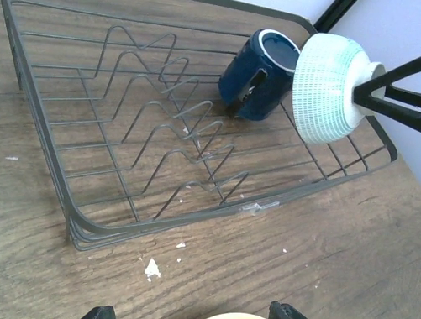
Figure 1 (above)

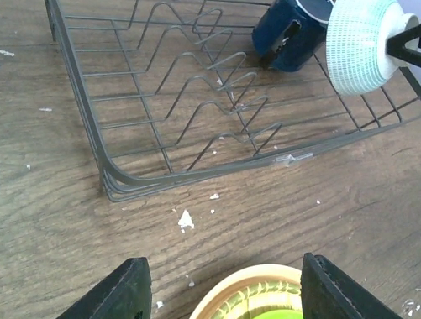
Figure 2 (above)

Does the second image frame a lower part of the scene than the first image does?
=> yes
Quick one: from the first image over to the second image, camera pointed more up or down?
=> down
